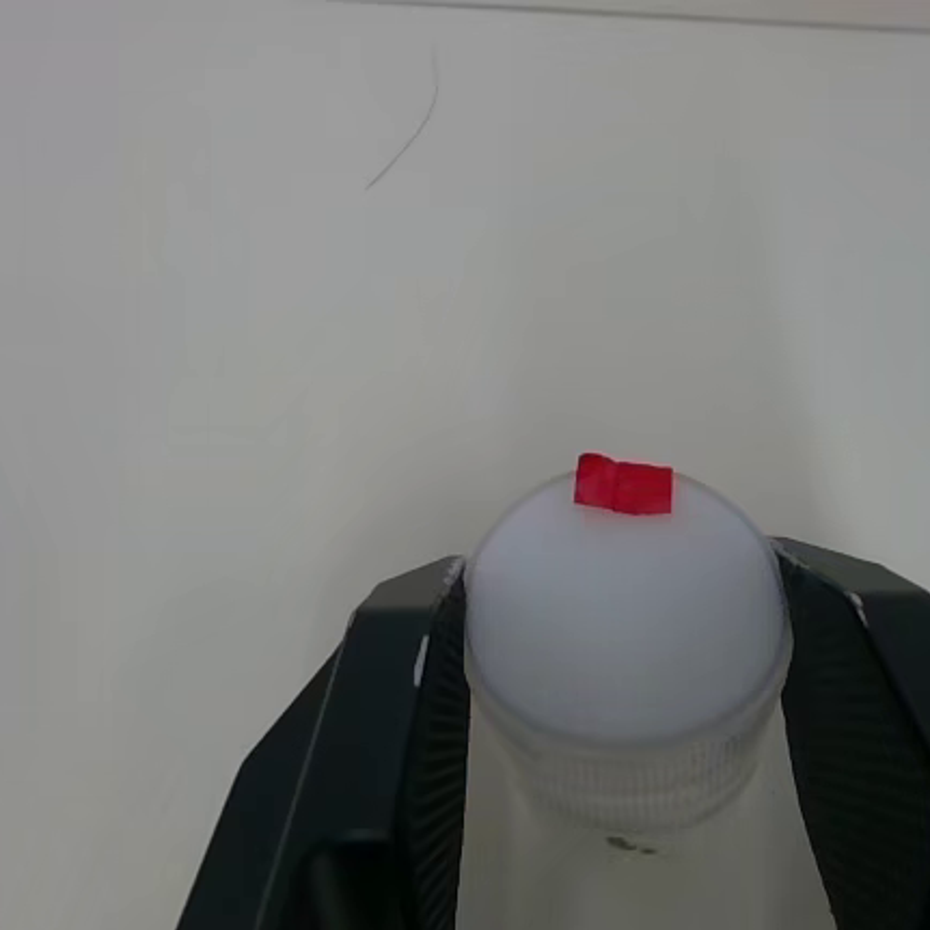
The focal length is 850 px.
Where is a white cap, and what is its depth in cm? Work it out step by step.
Location: (624, 607)
Endpoints: (627, 514), (627, 745)
Apparent size = 745 - 514 = 231 px
Actual size ≈ 2.4 cm
Depth = focal length × actual size / apparent size = 850 × 2.4 / 231 = 8.8 cm
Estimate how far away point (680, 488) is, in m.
0.092
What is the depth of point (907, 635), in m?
0.068
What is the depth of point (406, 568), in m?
0.127
